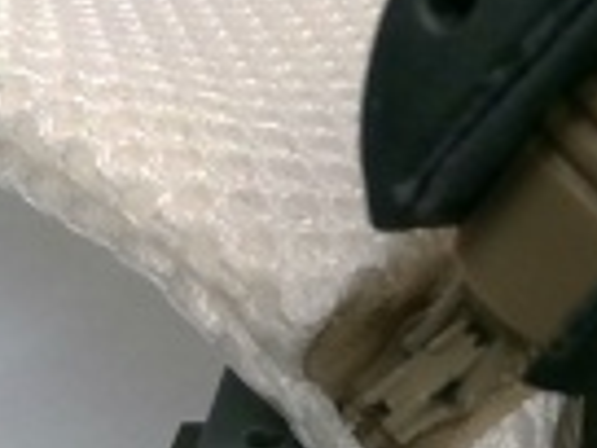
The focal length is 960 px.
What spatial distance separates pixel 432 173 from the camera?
0.052 meters

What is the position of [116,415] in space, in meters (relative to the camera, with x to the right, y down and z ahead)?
(-0.023, 0.024, 0.121)

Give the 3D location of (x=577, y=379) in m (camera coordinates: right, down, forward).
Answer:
(0.015, 0.008, 0.048)

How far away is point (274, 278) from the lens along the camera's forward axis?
7.8cm

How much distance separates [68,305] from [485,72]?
0.092 meters

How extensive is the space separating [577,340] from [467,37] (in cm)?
1.6

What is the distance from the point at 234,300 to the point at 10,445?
52 mm

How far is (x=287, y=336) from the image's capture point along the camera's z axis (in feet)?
0.250

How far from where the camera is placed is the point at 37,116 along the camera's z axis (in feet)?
0.290

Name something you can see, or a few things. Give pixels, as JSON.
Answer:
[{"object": "mesh bag", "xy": [94, 54]}]

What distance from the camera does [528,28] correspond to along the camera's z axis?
47 mm

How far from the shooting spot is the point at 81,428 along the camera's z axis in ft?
0.390

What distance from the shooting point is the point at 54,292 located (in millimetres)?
129

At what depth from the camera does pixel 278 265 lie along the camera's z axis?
78 millimetres
